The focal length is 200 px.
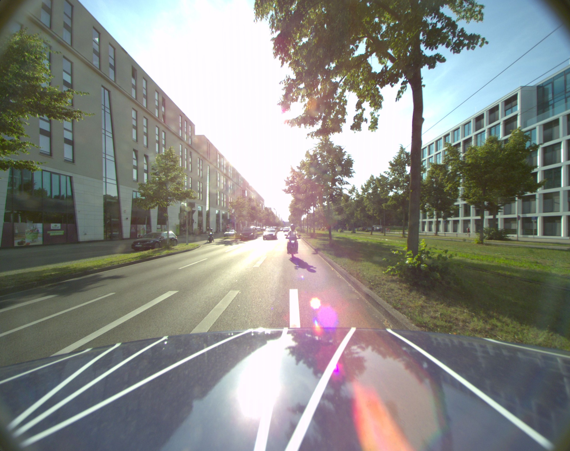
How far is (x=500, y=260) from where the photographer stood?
909 centimetres

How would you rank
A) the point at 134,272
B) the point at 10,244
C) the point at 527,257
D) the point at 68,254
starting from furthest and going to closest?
the point at 10,244
the point at 68,254
the point at 527,257
the point at 134,272

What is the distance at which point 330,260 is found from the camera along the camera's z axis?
877cm

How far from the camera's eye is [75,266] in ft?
31.5

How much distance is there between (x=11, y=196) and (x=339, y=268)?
2560 cm

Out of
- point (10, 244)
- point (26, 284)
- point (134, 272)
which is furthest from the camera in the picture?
point (10, 244)

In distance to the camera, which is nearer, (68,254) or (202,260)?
(202,260)

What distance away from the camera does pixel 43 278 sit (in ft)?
22.3

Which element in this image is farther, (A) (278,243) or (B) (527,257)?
(A) (278,243)

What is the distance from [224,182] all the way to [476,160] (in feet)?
208

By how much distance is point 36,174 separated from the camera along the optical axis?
22.3 ft

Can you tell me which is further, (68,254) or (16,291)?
(68,254)

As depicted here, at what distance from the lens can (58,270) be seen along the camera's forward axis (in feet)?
27.8

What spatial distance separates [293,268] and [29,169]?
9.64 metres

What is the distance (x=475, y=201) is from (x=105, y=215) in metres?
44.9

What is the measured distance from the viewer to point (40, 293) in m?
5.87

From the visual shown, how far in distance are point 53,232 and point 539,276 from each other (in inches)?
1263

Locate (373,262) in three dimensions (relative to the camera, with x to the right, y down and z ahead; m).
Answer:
(3.65, 1.46, 8.40)

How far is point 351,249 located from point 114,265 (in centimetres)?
1275

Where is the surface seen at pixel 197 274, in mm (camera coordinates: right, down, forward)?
(-3378, 1786, 7611)

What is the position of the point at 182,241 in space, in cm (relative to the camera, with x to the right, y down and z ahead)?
(-1430, 181, 2757)

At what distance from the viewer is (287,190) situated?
80.5 ft

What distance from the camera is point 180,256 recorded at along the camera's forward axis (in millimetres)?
12890
